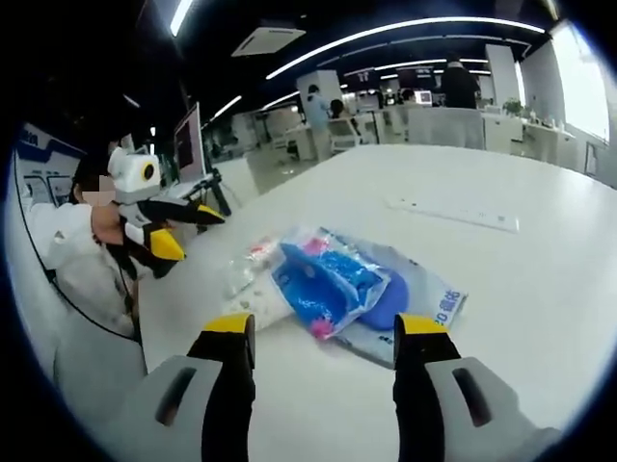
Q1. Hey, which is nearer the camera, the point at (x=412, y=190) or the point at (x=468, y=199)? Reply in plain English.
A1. It's the point at (x=468, y=199).

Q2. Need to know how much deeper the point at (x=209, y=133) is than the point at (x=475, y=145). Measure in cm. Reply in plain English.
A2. About 356.0 cm further away.

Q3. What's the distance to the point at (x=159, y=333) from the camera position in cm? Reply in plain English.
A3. It's 24.7 cm away.

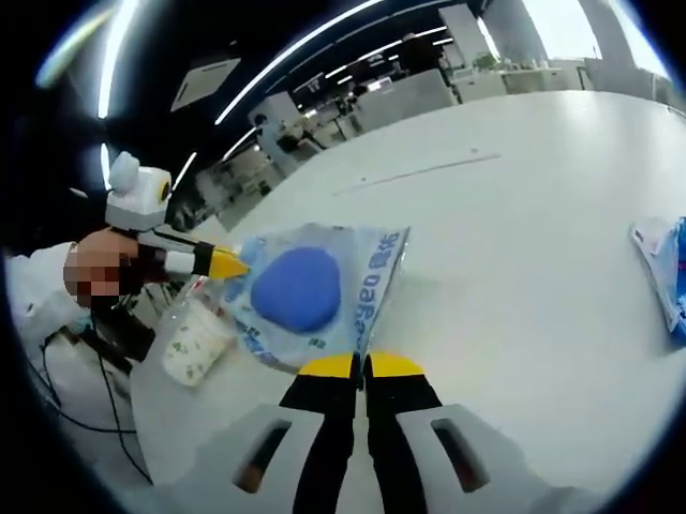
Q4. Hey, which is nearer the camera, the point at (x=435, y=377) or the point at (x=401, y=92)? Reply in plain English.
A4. It's the point at (x=435, y=377).

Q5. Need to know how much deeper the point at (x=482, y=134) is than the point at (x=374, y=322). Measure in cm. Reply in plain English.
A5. About 20.9 cm further away.

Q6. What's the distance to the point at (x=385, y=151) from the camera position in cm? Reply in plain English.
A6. It's 50.0 cm away.

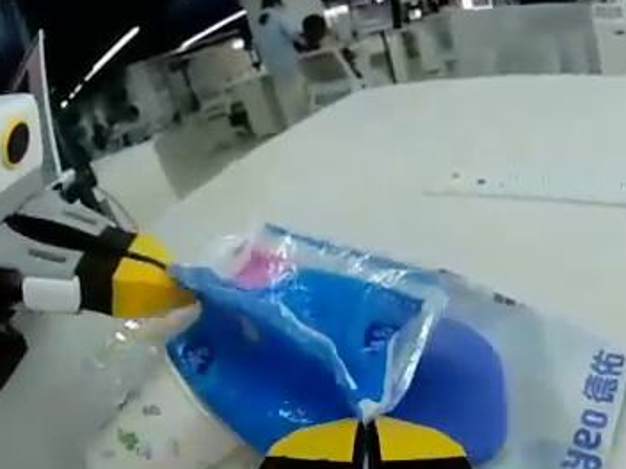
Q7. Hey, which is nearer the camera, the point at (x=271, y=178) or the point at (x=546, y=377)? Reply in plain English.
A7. It's the point at (x=546, y=377).

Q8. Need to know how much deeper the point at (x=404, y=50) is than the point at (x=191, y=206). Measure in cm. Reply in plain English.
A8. About 284.5 cm further away.

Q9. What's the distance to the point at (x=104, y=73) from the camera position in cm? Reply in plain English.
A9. It's 437.1 cm away.

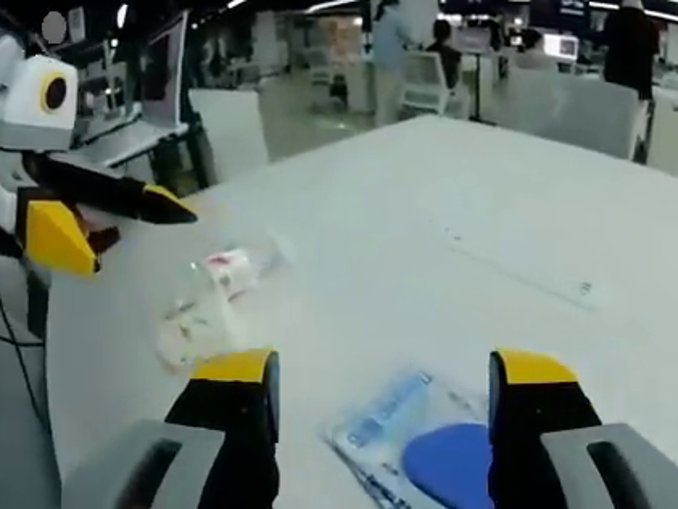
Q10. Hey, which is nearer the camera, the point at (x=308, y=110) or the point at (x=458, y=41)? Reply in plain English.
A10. It's the point at (x=458, y=41).

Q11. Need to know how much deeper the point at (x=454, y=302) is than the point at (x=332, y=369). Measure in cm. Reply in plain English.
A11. About 5.1 cm further away.

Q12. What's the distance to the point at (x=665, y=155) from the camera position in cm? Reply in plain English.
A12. It's 168.2 cm away.

